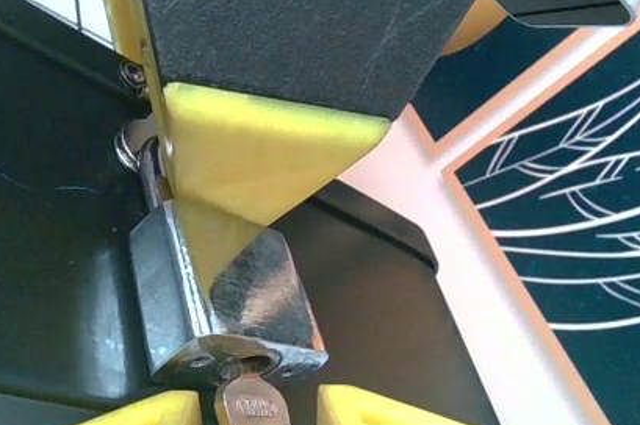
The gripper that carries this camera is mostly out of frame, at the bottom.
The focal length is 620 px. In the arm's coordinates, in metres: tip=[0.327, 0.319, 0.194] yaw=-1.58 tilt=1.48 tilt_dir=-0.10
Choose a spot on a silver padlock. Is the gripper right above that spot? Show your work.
Silver padlock: at (222, 302)
Where the gripper would land: (255, 420)
Gap right in the image ≈ -0.013 m
Gap up in the image ≈ 0.010 m
Image right, in the arm's axes = (cos(yaw), sin(yaw)) = (cos(-1.58), sin(-1.58)) = (-0.009, -1.000)
Image up, in the arm's axes = (-sin(yaw), cos(yaw)) = (1.000, -0.009)
Move = gap right * image right + gap up * image up = -0.013 * (-0.009, -1.000) + 0.010 * (1.000, -0.009) = (0.010, 0.013) m
Target = tip + move = (0.327, 0.319) + (0.010, 0.013) = (0.337, 0.332) m
Distance to move = sqrt(0.010^2 + 0.013^2) = 0.016 m
Lined up (within 0.02 m)? 0.016 < 0.02, so yes
